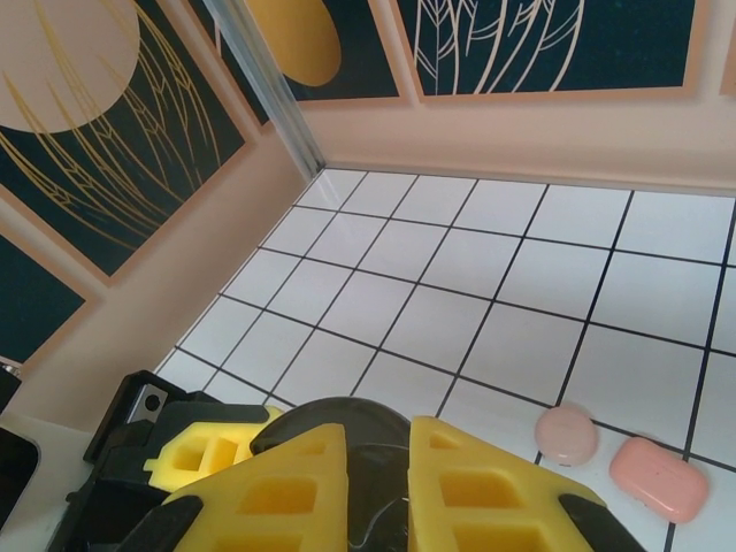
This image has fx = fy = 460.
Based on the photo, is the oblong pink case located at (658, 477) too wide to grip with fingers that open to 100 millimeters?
no

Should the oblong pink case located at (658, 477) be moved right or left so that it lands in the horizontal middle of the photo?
left

